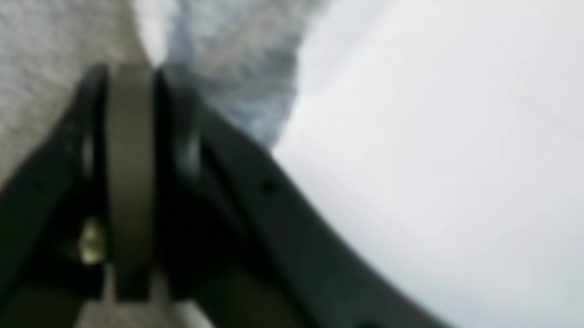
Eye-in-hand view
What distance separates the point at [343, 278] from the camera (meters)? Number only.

0.07

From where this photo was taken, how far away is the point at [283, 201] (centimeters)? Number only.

8

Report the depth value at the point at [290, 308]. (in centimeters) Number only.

7

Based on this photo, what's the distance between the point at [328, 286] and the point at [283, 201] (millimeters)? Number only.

18

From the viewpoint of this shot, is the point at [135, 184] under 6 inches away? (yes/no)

Yes

